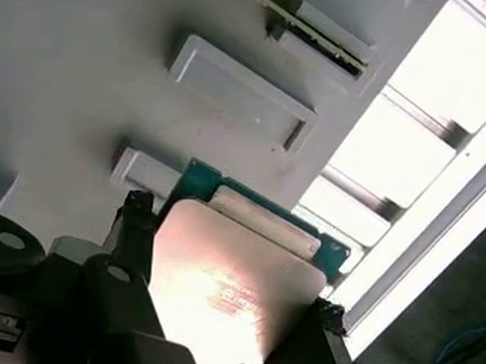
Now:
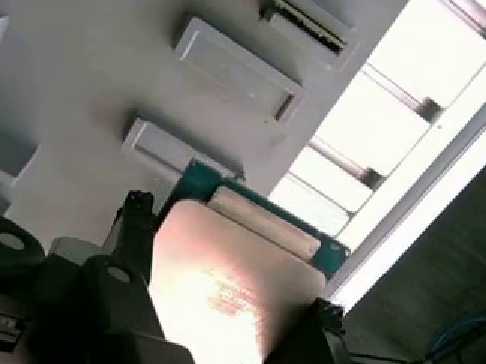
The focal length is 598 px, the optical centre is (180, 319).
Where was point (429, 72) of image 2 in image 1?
[457, 94]
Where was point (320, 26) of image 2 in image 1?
[335, 44]
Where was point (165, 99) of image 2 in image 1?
[160, 125]
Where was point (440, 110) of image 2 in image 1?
[467, 135]
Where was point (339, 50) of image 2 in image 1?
[358, 72]
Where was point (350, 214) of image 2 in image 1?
[365, 249]
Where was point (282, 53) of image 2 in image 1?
[292, 75]
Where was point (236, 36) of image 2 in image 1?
[239, 55]
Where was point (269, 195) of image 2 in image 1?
hidden
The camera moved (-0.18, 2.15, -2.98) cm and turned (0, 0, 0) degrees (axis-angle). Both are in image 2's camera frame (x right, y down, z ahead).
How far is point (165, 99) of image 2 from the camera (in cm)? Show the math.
In image 1: (160, 125)
Lens distortion: small
Corrected for the turn = (160, 125) rotated by (0, 0, 0) degrees = (160, 125)
Disparity in y = 125 - 99 = 26 px
Pixels from centre = 125 - 319 = -194 px
Depth = (focal length * move down - pixels from centre * move ahead) / disparity = (598 * 2.15 - (-194) * (-2.98)) / 26 = (1285.7 - 578.12) / 26 = 707.58 / 26 = 27.2 cm
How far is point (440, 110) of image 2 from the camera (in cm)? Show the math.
In image 1: (467, 135)
Lens distortion: small
Corrected for the turn = (467, 135) rotated by (0, 0, 0) degrees = (467, 135)
Disparity in x = 467 - 440 = 27 px
Pixels from centre = 467 - 180 = 287 px
Depth = (focal length * move right - pixels from centre * move ahead) / disparity = (598 * (-0.18) - 287 * (-2.98)) / 27 = (-107.64 - (-855.26)) / 27 = 747.62 / 27 = 27.7 cm
